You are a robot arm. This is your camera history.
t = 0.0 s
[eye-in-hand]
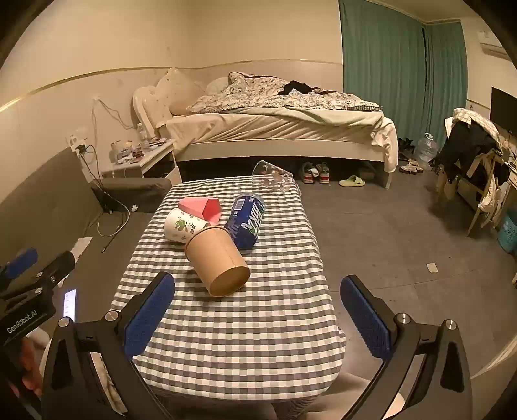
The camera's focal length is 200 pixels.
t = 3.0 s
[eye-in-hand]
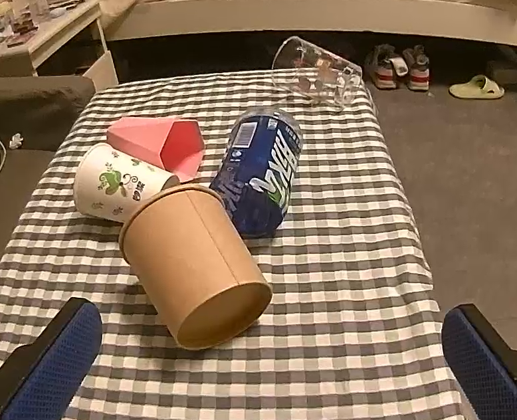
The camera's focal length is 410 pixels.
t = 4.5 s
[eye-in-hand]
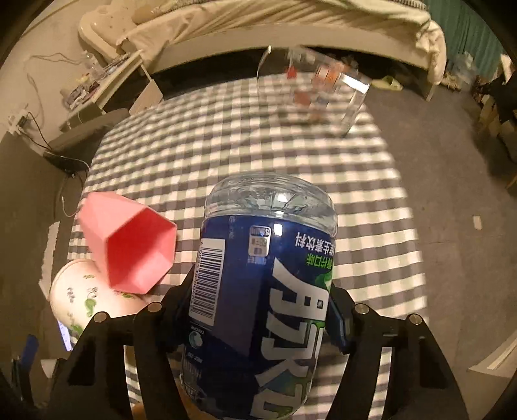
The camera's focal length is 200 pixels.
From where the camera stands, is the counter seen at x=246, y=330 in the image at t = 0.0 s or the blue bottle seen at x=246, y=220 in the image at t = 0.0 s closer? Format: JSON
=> {"result": "counter"}
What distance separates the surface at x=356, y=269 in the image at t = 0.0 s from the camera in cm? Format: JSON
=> {"result_cm": 91.3}
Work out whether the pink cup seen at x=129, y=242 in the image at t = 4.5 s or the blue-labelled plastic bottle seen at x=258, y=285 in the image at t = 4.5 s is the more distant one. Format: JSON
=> {"result": "pink cup"}
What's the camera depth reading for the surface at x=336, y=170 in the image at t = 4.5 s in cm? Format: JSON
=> {"result_cm": 15.6}
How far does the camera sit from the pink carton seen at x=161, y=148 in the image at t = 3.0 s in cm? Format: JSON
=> {"result_cm": 37.0}
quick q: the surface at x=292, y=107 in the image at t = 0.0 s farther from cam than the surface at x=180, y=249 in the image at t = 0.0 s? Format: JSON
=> {"result": true}
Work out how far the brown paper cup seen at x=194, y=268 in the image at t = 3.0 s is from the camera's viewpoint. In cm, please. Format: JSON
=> {"result_cm": 24.9}
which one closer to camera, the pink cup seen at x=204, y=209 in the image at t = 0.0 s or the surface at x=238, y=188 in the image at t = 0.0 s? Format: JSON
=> {"result": "pink cup seen at x=204, y=209 in the image at t = 0.0 s"}
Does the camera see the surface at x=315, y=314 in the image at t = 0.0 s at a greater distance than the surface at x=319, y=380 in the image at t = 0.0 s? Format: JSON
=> {"result": true}
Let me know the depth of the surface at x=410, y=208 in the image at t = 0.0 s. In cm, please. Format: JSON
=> {"result_cm": 126.6}
